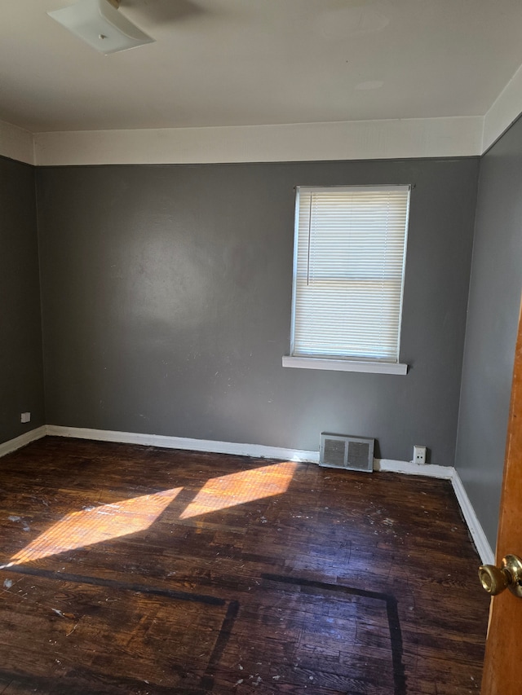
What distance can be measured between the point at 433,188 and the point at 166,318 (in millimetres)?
2295

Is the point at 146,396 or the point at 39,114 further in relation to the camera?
the point at 146,396

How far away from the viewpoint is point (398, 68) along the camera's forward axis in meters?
2.19

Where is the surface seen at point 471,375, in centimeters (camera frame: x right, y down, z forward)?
(143, 19, 282)

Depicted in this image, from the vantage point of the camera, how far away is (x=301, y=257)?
10.7ft

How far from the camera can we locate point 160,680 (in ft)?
5.06

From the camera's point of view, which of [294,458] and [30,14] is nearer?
[30,14]

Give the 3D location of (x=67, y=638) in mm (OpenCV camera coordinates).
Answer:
(-802, 1206, 1718)

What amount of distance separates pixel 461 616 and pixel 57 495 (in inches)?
98.2

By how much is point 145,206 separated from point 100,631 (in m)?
2.92

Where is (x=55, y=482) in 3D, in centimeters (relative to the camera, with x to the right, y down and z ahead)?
(-149, 98, 301)

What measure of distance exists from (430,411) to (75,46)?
10.5 feet

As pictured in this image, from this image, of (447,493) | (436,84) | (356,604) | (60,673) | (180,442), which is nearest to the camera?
(60,673)

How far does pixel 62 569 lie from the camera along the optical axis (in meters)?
2.11

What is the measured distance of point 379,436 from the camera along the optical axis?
10.8 feet

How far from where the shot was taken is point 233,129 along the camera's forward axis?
10.4 ft

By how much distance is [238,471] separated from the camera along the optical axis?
3.25 m

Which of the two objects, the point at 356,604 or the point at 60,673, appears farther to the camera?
the point at 356,604

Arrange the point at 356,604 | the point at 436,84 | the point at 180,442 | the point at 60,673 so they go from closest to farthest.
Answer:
1. the point at 60,673
2. the point at 356,604
3. the point at 436,84
4. the point at 180,442

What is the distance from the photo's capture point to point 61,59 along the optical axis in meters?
2.20

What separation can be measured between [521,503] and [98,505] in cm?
261

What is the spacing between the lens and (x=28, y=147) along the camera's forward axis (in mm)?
3461

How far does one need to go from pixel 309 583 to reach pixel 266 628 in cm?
35
